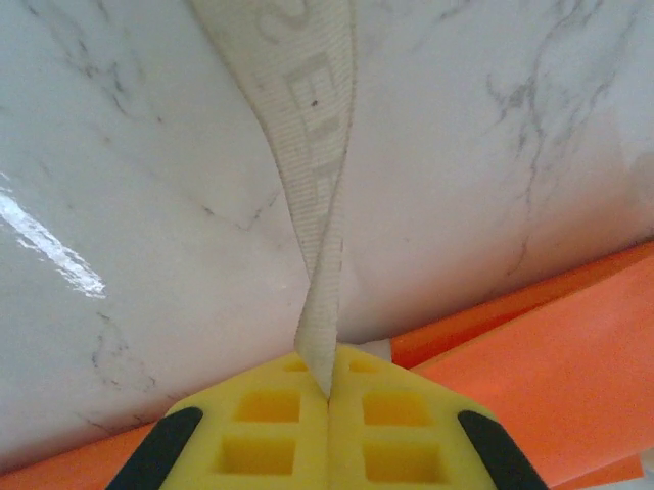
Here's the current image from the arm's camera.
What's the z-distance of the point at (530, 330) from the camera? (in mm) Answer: roughly 137mm
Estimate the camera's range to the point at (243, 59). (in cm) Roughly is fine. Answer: roughly 7cm
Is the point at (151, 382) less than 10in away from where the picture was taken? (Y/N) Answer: Y
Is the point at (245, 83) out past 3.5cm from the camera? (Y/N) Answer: Y
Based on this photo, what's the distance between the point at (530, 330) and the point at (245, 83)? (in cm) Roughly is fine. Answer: roughly 12cm
